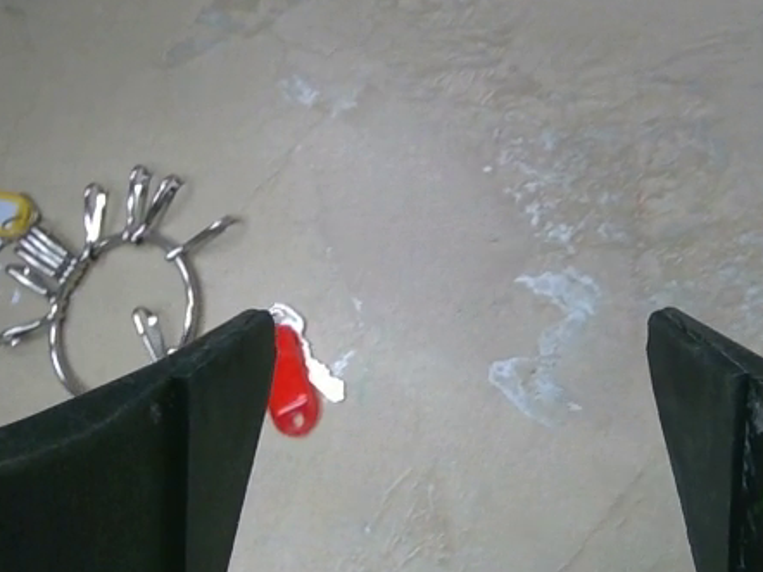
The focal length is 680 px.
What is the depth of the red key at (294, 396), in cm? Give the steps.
Physical span: about 4.4 cm
Edge pixels: (294, 330), (294, 436)
Span in the image = 436 - 330 = 106 px
Distance from the camera = focal length * physical span / span in the image = 680 * 4.4 / 106 = 28.2 cm
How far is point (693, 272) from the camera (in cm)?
25.2
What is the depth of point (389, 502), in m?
0.265
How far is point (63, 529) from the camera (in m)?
0.071
